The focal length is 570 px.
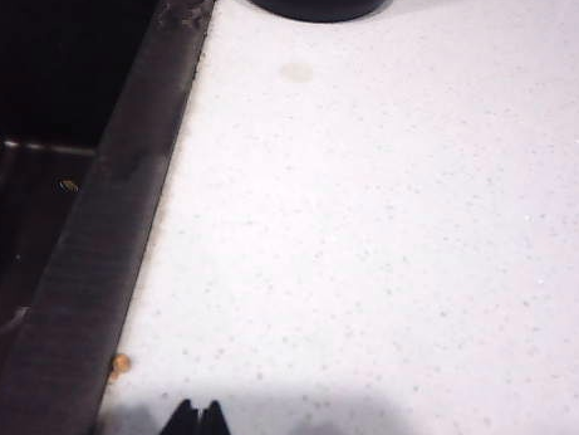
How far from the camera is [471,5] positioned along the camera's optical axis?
0.948 ft

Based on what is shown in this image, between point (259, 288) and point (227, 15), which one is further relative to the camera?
point (227, 15)

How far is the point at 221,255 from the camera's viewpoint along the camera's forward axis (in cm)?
16.7

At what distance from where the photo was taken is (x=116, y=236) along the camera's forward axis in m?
0.160

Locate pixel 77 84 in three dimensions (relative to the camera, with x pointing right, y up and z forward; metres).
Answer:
(-0.162, 0.101, 0.427)

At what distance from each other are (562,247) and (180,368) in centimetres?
12.3

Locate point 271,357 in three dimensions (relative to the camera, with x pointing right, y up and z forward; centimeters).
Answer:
(-0.5, -3.6, 14.7)

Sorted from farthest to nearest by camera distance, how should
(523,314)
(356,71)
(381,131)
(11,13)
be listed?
(11,13)
(356,71)
(381,131)
(523,314)

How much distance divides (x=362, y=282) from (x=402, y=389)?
0.033 meters

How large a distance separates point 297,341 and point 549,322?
7.1 centimetres

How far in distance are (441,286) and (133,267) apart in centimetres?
8.8

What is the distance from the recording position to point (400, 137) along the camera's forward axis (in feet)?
0.699

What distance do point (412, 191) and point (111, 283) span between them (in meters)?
0.102

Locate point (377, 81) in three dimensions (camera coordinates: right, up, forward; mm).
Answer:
(36, 56, 236)

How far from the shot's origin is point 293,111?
0.713 ft

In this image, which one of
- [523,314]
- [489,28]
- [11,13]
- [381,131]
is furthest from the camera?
[11,13]

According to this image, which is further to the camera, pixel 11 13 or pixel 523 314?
pixel 11 13

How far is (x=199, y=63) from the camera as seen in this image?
9.16 inches

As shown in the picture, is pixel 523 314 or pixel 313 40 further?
pixel 313 40

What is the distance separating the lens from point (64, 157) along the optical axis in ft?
1.517

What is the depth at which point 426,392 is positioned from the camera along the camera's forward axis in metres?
0.145

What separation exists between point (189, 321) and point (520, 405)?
8.5 centimetres

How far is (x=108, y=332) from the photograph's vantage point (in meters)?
0.140
